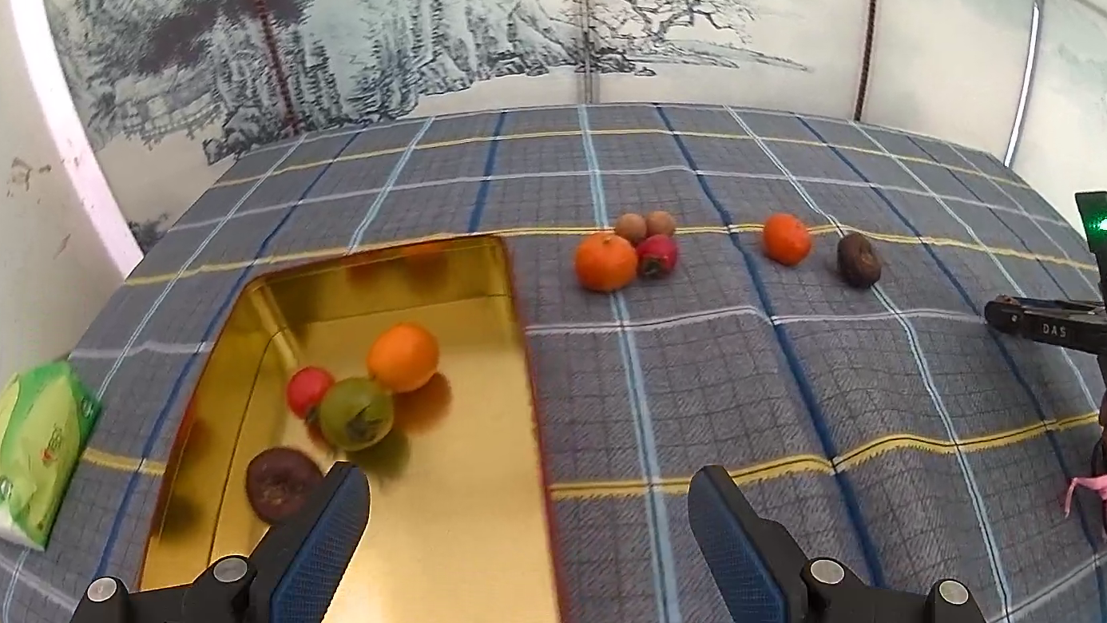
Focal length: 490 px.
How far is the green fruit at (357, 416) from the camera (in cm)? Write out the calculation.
Real span: about 3.7 cm
Endpoints: (335, 382), (375, 444)
Span in pixels = sqrt((375 - 335)^2 + (444 - 382)^2) = 74 px
Distance = focal length * real span / span in pixels = 490 * 3.7 / 74 = 24.5 cm
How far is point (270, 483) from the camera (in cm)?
20.0
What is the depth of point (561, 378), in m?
0.271
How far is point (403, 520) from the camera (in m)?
0.216
